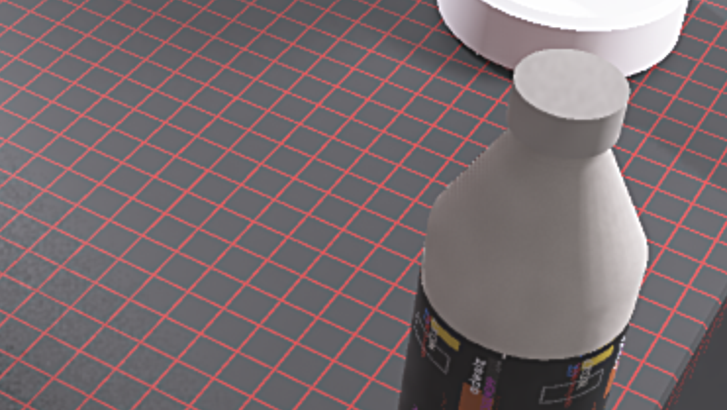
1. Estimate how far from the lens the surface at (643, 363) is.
About 603 millimeters.
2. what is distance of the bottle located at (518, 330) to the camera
About 446 millimeters.
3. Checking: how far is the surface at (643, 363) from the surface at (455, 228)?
About 179 millimeters.
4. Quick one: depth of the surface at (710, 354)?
About 1565 millimeters.
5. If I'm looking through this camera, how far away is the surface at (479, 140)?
About 691 millimeters.
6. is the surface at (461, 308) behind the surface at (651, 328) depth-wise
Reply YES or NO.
NO.
